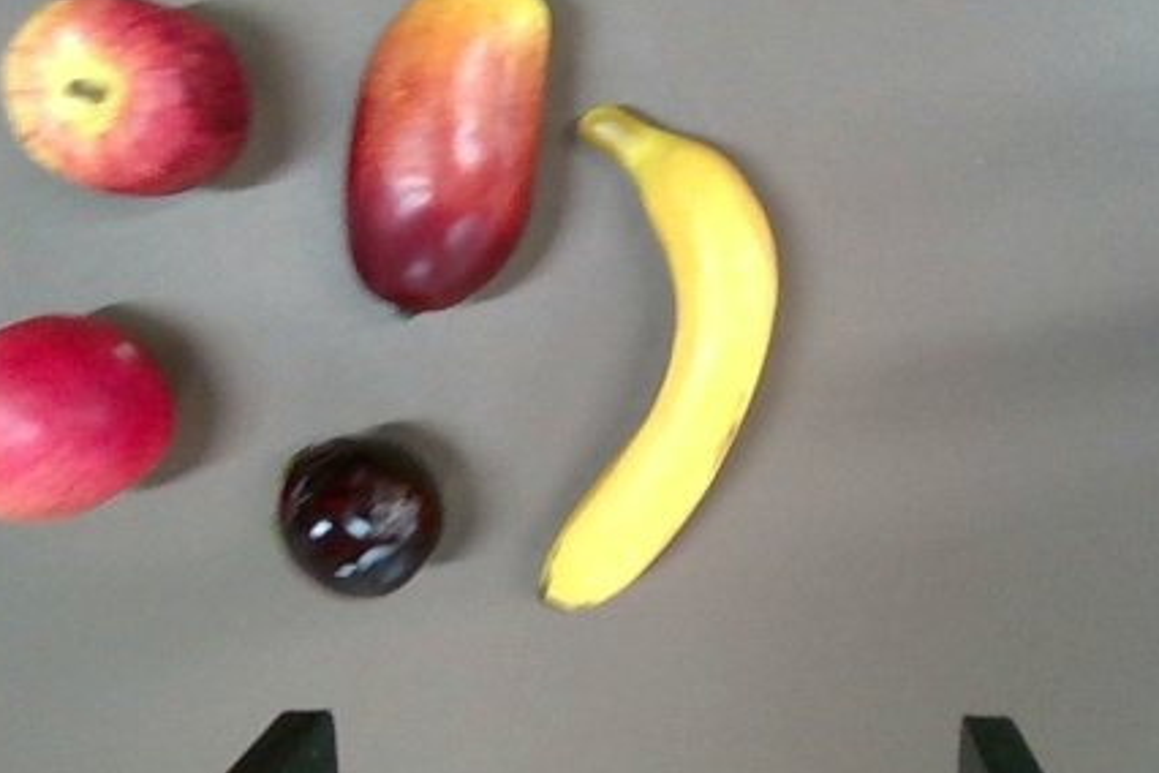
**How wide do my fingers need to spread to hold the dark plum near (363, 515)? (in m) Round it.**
Maybe 0.06 meters.

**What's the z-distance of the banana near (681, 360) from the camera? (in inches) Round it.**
Approximately 15 inches.

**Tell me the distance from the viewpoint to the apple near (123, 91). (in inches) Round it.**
I'd estimate 14 inches.

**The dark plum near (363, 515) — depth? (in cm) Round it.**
Maybe 38 centimeters.

